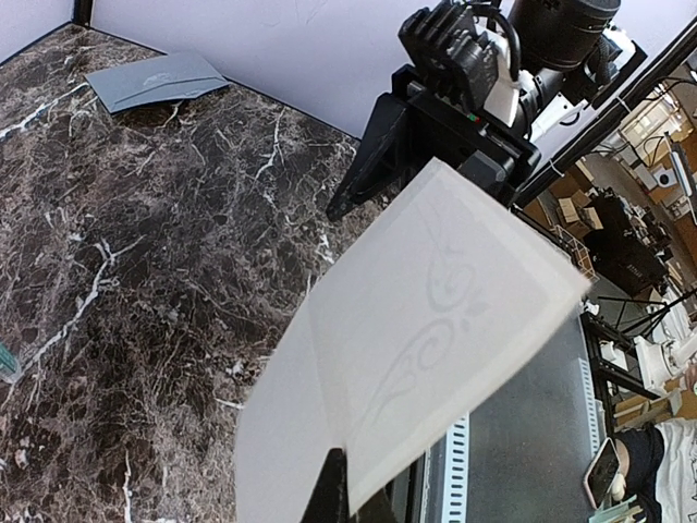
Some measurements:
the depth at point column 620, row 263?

278.2 cm.

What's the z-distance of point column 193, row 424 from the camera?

29.3 cm.

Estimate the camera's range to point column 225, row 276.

38.7 cm.

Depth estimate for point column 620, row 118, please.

53.3 cm.

